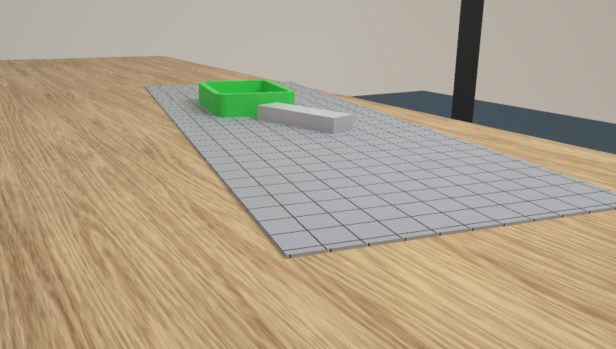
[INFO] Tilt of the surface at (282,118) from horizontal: 90 deg
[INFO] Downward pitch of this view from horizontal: 16 deg
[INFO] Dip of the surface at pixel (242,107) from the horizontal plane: 90 deg
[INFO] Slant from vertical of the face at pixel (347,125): 0 deg
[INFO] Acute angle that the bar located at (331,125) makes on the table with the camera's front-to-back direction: 48 deg
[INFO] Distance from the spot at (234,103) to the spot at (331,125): 13 cm
